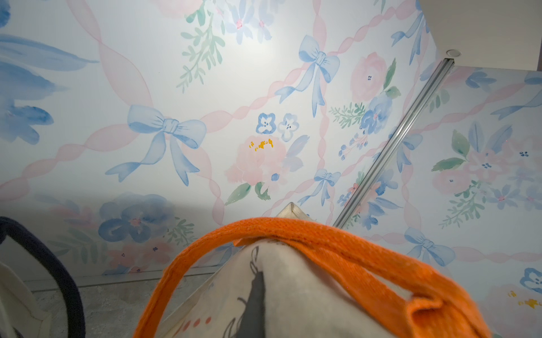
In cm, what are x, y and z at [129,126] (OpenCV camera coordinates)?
(-25.8, -8.0, 35.5)

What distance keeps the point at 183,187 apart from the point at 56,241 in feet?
0.82

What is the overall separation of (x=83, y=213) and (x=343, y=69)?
70.2 centimetres

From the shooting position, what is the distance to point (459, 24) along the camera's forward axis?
56.3cm

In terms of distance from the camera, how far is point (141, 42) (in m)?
0.31

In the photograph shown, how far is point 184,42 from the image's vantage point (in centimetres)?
34.0

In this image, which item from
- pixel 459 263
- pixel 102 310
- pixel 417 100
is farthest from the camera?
pixel 417 100

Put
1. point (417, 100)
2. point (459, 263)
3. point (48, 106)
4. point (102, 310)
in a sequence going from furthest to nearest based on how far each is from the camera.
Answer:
1. point (417, 100)
2. point (459, 263)
3. point (102, 310)
4. point (48, 106)

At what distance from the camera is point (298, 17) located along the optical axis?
417 mm

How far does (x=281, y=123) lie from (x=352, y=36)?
0.933 ft

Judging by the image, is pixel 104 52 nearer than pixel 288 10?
Yes

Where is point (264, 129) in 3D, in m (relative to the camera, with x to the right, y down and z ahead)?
(-0.006, -0.108, 0.505)

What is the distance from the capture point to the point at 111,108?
0.33 metres

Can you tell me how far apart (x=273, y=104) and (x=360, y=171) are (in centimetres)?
53.8

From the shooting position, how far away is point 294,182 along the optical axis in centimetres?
65.3

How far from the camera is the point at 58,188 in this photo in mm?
343

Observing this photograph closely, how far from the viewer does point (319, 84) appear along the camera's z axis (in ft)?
1.73

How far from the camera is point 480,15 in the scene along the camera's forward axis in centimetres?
51.5

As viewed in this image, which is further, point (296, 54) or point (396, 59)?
point (396, 59)

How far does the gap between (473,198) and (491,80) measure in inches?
14.82

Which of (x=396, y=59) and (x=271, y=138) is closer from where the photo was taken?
(x=271, y=138)

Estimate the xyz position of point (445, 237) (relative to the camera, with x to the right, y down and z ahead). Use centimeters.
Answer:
(61.3, 20.8, 65.0)

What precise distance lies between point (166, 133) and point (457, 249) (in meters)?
0.92
